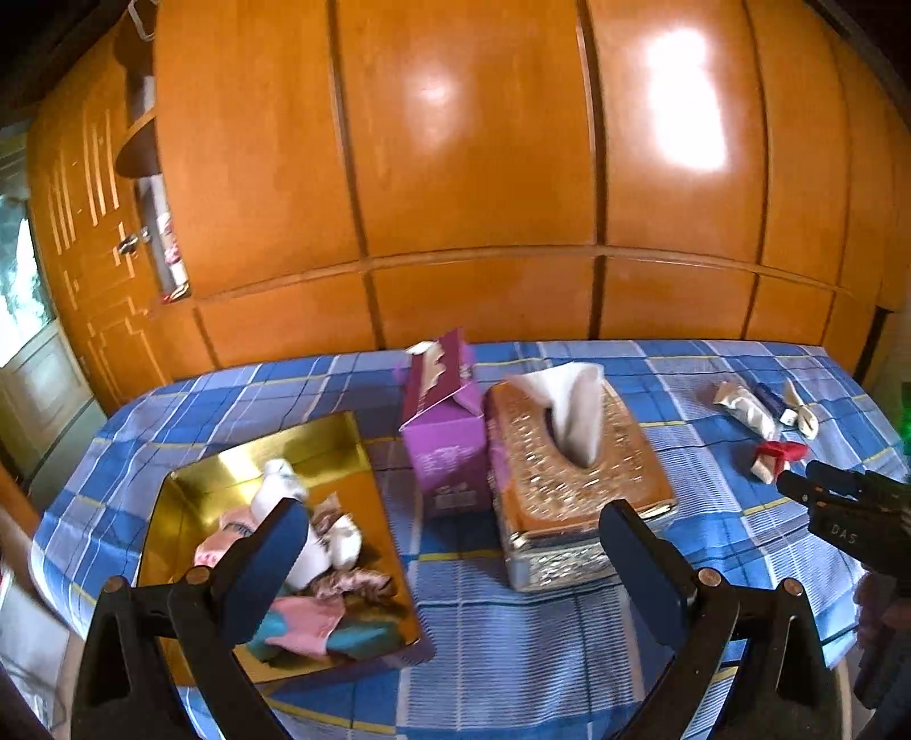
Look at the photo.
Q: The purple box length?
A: Roughly 15.6 cm at its longest.
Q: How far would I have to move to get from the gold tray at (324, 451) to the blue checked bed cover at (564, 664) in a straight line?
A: Around 34.0 cm.
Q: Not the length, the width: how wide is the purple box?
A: About 6.0 cm.
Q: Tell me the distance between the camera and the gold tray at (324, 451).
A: Looks like 39.8 cm.
